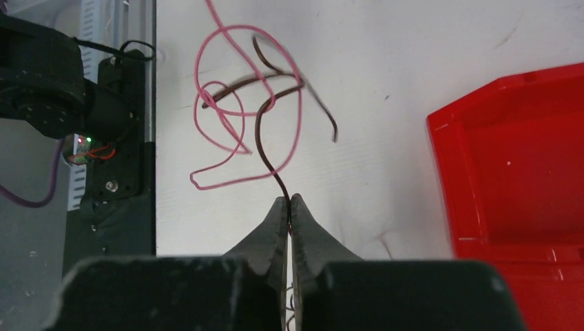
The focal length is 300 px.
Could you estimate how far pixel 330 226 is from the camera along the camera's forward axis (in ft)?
0.935

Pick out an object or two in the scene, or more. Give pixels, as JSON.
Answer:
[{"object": "dark cable", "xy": [257, 132]}]

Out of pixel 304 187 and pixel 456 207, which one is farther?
pixel 304 187

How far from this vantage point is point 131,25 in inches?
16.39

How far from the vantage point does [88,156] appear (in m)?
0.374

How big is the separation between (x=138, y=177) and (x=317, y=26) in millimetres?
272

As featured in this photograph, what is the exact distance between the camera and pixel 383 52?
307 mm

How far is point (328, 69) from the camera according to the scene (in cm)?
31.9

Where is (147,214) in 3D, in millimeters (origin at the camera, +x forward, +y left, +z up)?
(344, 169, -54)

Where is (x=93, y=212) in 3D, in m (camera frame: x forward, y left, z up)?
(0.364, 0.246, -0.055)

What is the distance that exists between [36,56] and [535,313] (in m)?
0.463

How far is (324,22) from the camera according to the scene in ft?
1.094

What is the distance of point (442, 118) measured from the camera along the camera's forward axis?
238 millimetres

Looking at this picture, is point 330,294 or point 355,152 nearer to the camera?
point 330,294

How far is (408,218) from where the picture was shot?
0.879 feet

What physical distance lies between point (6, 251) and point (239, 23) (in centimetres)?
42.9

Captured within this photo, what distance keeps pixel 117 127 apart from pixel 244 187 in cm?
17.4

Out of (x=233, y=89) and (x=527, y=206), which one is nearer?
(x=527, y=206)
